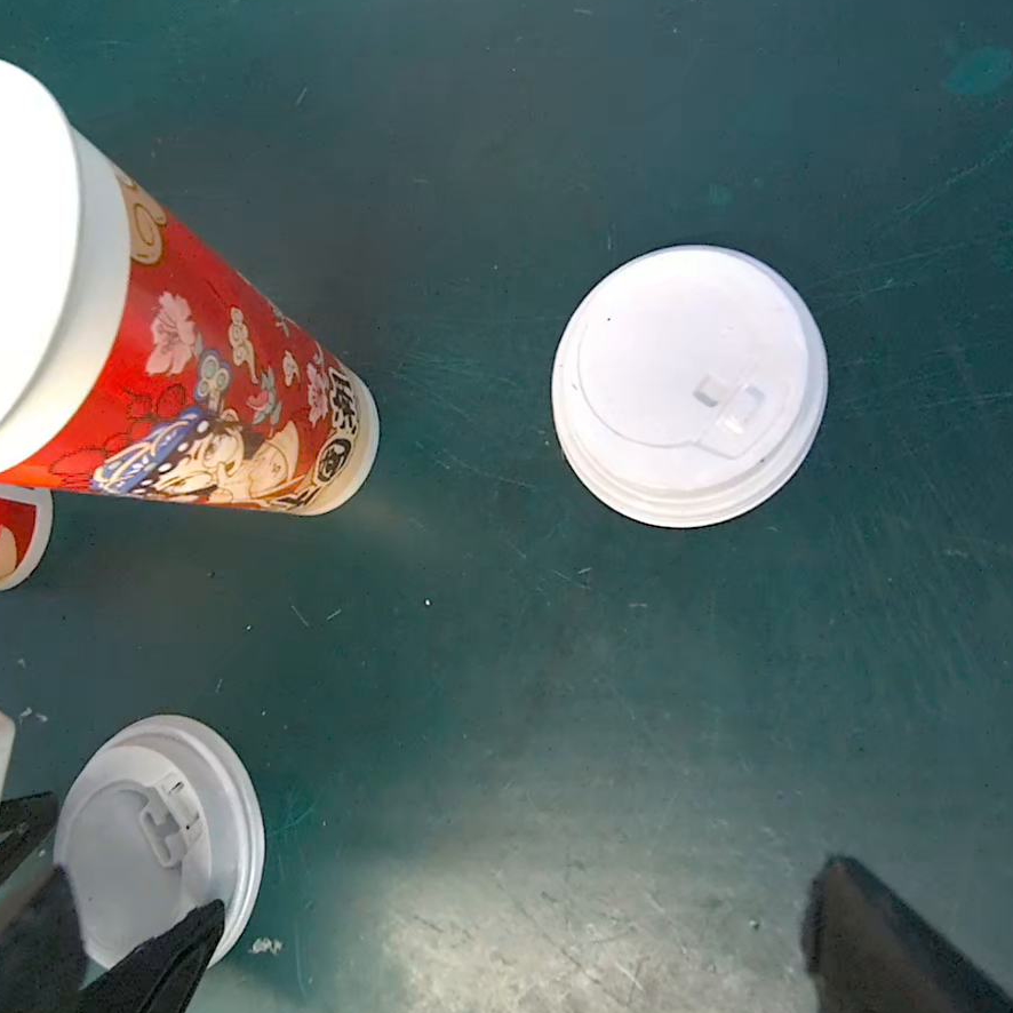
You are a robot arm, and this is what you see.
Tell me the width of the white lid at x=688, y=359 in the real world. (Unit: cm) Number only. -> 8.8
Measure the straight-line distance from the cup at x=9, y=330 to the white lid at x=688, y=359. (Unit: cm) Number only. -> 20.1
For the white lid at x=688, y=359 and the cup at x=9, y=330, whose distance to the camera is larger? -> white lid
